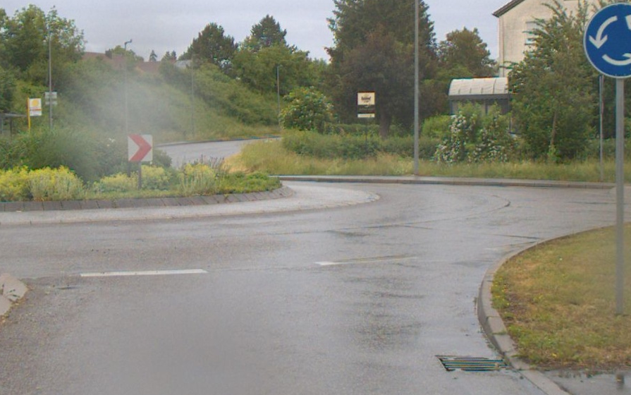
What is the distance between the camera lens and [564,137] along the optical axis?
4260cm

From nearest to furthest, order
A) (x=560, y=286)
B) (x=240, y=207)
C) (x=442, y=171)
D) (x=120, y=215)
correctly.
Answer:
1. (x=560, y=286)
2. (x=120, y=215)
3. (x=240, y=207)
4. (x=442, y=171)

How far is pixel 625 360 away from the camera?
8.50m

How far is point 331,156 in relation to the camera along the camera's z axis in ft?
154

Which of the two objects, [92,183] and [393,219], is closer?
[393,219]

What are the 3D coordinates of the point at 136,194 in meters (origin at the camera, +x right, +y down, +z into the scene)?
(-3.45, -0.06, 21.72)

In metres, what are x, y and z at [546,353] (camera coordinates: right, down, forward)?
(1.69, 1.08, 8.56)

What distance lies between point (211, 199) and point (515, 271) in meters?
10.9

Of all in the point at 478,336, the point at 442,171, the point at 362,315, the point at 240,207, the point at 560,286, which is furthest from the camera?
the point at 442,171

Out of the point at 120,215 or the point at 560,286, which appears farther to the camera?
the point at 120,215

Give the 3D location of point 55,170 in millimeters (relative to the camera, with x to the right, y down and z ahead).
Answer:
(-5163, -506, 22246)

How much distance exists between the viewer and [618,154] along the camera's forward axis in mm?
39937

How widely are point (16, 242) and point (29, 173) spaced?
6.41 metres

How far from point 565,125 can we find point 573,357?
35030 millimetres

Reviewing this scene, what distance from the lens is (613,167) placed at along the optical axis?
3789 cm

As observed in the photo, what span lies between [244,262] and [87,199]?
797 cm

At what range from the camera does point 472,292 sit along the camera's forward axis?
11678 millimetres

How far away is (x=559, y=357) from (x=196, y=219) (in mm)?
11258

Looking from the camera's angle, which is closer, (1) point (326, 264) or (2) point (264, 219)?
(1) point (326, 264)

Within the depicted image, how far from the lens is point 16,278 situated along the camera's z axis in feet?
37.2

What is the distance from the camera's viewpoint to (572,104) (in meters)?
40.0

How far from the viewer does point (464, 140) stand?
4222 centimetres

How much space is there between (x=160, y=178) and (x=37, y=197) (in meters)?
3.37
